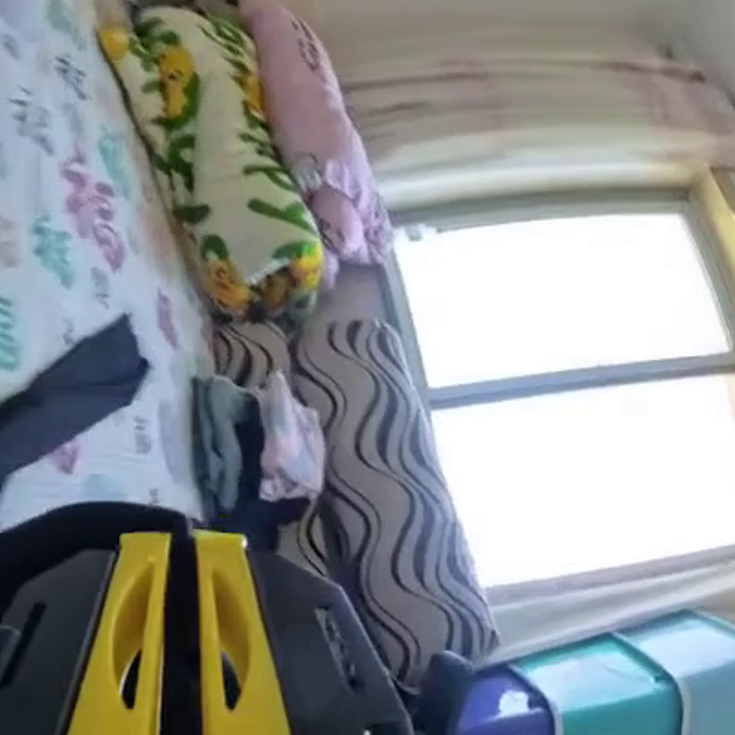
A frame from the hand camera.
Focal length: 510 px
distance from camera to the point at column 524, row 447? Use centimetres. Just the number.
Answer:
187.0
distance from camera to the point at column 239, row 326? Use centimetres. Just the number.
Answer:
141.5
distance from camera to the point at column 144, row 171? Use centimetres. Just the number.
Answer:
110.4
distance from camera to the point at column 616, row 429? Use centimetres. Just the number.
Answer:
188.8
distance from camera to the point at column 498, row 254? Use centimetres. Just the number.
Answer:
209.4
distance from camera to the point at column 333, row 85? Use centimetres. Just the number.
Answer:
146.3
